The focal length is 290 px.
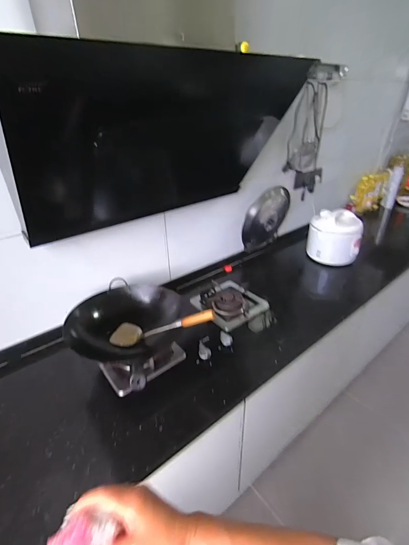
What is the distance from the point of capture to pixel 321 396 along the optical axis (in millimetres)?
1624

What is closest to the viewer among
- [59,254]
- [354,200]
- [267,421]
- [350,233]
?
[59,254]

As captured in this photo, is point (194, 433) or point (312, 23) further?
point (312, 23)

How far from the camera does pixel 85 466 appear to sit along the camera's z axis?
2.275 feet

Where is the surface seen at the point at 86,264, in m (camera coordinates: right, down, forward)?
(-0.448, -0.032, 1.113)

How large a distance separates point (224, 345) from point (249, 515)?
2.967 ft

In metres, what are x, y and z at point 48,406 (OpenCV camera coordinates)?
(-0.447, 0.382, 0.837)

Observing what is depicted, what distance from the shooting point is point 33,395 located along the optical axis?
2.849 ft

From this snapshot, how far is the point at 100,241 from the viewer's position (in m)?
1.10

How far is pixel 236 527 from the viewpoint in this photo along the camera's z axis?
13.41 inches

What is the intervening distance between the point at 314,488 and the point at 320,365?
0.60 m

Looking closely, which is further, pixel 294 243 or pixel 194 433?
pixel 294 243

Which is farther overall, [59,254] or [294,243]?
[294,243]

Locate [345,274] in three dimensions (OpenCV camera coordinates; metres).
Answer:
(0.779, 0.012, 1.616)

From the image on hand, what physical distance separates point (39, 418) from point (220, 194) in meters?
0.98

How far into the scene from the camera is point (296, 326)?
5.830 ft

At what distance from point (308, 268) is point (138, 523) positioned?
1.53 meters

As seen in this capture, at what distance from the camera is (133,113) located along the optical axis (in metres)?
0.98

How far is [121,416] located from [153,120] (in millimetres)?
947

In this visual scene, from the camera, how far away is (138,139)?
102.4 centimetres

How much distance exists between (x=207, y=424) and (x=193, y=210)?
2.648 feet

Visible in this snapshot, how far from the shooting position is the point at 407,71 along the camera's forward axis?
2.14 meters

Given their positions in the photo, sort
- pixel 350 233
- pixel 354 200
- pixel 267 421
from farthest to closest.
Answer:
pixel 354 200 > pixel 267 421 > pixel 350 233
